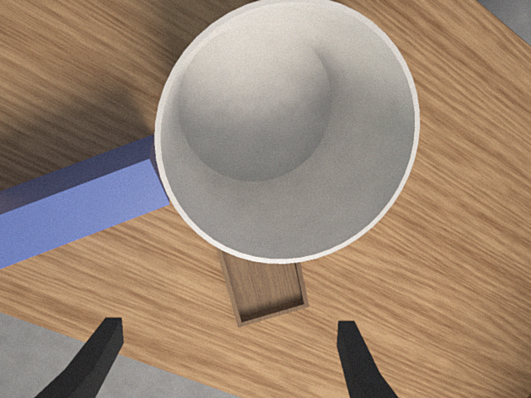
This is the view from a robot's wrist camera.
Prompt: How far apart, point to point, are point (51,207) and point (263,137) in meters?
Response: 0.237

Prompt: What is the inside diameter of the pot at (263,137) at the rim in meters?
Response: 0.205

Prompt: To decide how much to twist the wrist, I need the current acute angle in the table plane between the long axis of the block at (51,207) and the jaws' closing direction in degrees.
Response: 19

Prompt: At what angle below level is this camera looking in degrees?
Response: 67

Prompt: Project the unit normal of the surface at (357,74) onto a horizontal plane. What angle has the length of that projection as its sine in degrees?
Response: 85

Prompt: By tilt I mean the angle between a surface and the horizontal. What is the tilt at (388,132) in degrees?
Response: 86

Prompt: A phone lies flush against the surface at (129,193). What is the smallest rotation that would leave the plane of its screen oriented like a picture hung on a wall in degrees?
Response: 90

